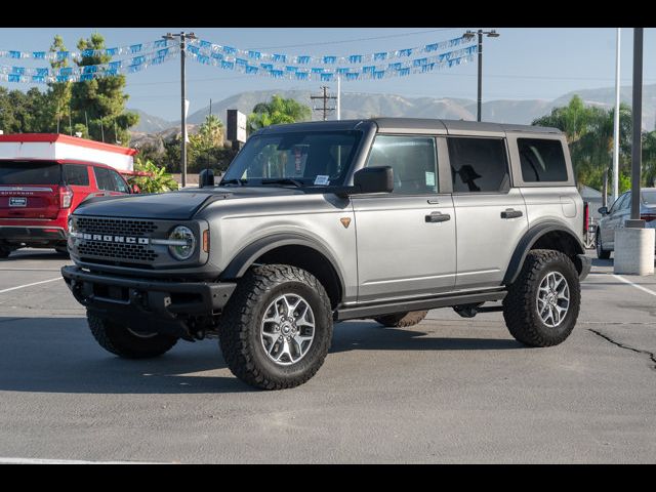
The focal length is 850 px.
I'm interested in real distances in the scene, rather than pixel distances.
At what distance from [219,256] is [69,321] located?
169 inches

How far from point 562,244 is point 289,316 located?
11.2ft

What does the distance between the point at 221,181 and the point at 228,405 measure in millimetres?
2391

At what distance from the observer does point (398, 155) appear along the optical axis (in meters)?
6.94

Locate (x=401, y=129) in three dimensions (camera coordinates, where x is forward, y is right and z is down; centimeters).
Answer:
(699, 60, -95)

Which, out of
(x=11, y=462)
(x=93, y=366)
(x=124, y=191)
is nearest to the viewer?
(x=11, y=462)

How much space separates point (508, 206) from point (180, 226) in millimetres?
3166

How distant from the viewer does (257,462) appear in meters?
4.36

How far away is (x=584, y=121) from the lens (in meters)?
75.0

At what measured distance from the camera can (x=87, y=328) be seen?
8.88m

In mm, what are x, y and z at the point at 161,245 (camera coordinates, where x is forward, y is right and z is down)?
(5812, -1135, -3)

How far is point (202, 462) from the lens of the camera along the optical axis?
4.38 m

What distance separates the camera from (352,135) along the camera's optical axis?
6812 mm

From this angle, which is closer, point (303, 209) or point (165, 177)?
point (303, 209)

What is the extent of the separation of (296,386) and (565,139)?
3971mm

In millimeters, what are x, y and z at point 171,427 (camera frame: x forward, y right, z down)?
(5066, -929, 1081)

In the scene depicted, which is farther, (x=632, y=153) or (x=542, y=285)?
(x=632, y=153)

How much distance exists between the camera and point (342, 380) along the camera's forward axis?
6.41 metres

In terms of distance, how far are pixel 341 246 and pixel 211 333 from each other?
1.15 metres

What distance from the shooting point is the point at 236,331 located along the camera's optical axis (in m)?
5.74

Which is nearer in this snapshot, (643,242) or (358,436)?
(358,436)

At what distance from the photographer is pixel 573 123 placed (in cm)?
7500

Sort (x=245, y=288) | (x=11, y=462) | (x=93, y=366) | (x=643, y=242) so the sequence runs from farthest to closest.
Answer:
(x=643, y=242) → (x=93, y=366) → (x=245, y=288) → (x=11, y=462)
